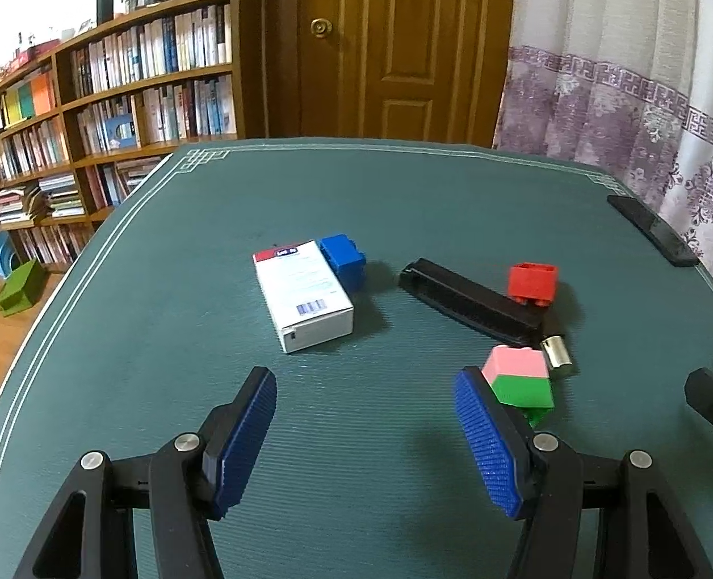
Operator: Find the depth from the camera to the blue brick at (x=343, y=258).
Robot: Roughly 234 millimetres
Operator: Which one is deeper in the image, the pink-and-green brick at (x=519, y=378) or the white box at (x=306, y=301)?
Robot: The white box
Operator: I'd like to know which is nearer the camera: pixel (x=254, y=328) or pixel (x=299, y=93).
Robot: Pixel (x=254, y=328)
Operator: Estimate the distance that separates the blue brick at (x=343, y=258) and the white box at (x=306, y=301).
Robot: Roughly 42 millimetres
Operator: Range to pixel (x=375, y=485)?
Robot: Roughly 155 millimetres
